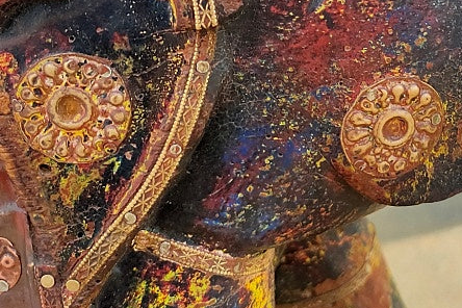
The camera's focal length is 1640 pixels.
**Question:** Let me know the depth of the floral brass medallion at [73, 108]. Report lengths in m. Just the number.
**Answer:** 0.462

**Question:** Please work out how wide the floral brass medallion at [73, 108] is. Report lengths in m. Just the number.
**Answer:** 0.034

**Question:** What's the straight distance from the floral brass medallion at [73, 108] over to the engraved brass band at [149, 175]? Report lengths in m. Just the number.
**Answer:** 0.029

